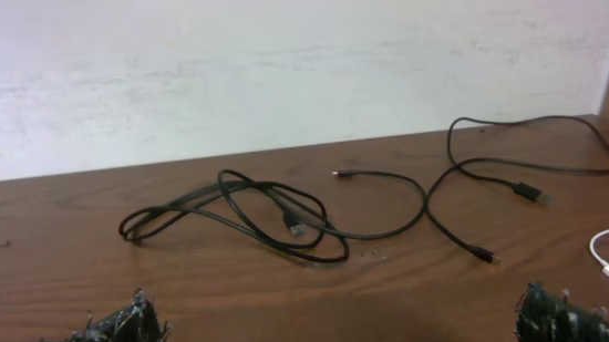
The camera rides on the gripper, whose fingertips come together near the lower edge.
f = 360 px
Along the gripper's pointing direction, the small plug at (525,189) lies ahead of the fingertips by 0.329 m.
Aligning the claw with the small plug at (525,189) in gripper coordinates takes 0.234 m right and 0.101 m down.
